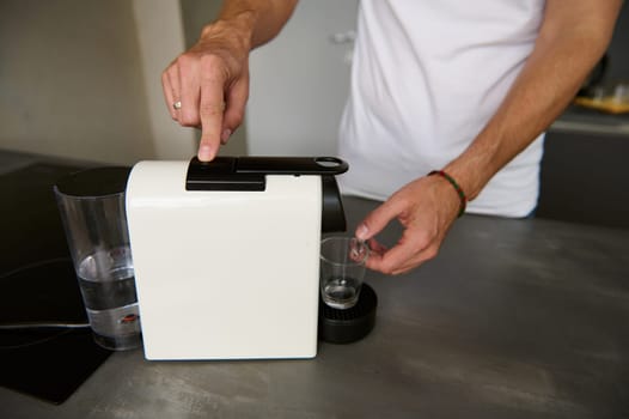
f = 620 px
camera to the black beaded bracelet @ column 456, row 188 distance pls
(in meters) 0.70 m
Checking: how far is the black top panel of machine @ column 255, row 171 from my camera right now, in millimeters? 559 mm
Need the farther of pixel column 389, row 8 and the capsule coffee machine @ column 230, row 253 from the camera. pixel column 389, row 8
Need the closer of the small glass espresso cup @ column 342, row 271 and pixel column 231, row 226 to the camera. pixel column 231, row 226
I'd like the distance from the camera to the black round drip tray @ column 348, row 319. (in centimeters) 62 cm
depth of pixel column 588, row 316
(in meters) 0.69 m
